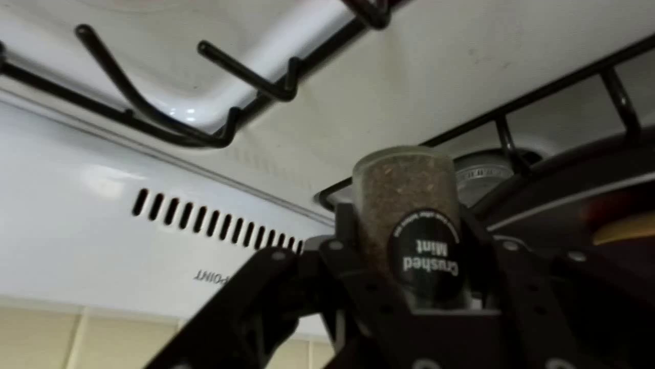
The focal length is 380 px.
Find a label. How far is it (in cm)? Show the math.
Location: (423, 249)
Endpoints: (419, 210), (430, 299)
Size in pixels = sqrt((430 - 419)^2 + (299 - 210)^2) = 90 px
True size ≈ 3.2 cm
Distance from the camera = focal length * true size / size in pixels = 380 * 3.2 / 90 = 13.5 cm
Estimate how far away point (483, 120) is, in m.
0.233
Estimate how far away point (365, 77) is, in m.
0.202
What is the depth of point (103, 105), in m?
0.230
